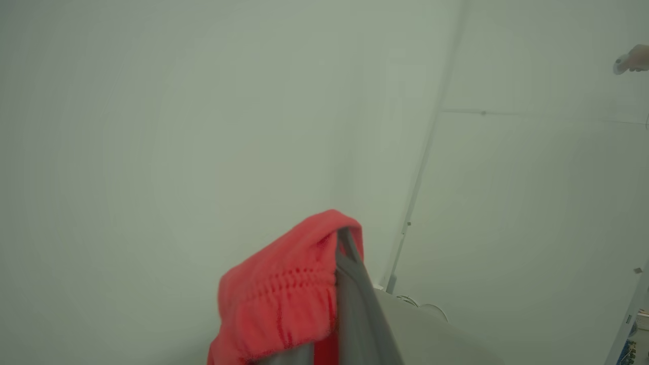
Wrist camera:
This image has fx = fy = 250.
pixel (54, 43) camera range (inches):
9.2
